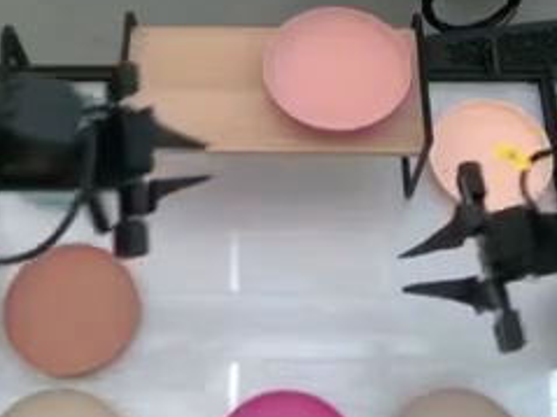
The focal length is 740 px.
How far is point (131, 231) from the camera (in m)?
0.670
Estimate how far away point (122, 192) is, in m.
0.697
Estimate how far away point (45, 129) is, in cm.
57.6
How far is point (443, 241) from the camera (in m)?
0.710
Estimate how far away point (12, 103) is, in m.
0.575
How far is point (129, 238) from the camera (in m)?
0.670
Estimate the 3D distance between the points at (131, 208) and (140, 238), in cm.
3.2
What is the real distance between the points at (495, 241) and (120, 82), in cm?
36.6
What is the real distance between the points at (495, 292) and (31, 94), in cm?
44.8
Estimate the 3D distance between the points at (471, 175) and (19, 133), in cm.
41.1
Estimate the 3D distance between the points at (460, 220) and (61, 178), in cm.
36.8
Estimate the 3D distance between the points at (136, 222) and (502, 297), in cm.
34.5
